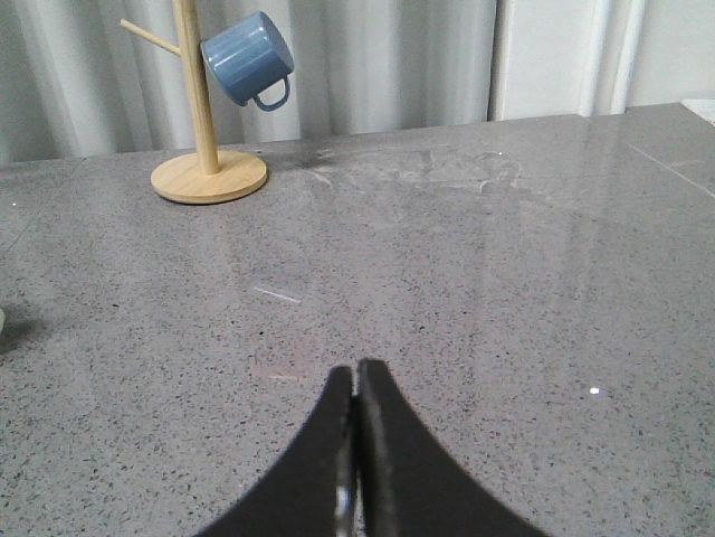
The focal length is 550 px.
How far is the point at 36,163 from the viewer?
707 mm

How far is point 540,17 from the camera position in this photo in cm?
72.0

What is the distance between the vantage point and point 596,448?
297mm

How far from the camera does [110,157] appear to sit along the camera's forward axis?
0.716 m

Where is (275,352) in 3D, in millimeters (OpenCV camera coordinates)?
(-53, 66, 373)

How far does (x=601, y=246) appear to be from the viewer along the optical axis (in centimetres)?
47.6

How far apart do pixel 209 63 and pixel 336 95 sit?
0.874 feet

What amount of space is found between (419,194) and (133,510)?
40.5cm

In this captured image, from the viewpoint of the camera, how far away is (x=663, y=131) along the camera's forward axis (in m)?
0.712

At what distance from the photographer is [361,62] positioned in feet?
2.442

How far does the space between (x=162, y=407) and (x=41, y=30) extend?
54.4 centimetres

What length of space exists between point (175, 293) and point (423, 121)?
48.9cm

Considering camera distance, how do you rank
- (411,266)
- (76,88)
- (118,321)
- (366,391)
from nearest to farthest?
(366,391), (118,321), (411,266), (76,88)

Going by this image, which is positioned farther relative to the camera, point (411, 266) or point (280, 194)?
point (280, 194)

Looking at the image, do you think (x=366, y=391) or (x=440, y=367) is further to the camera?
(x=440, y=367)

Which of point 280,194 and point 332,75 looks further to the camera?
point 332,75

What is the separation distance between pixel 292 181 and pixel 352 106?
8.14 inches

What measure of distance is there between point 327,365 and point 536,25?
0.580 meters

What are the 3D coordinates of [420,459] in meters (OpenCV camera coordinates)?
(0.009, 0.028, 0.077)

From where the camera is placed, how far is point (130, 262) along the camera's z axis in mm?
485

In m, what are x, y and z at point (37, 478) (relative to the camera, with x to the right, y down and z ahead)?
(-0.168, 0.118, 0.295)

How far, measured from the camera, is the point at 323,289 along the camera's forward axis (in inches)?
17.19

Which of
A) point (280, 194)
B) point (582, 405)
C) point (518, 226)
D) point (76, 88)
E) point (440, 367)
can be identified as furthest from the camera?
point (76, 88)
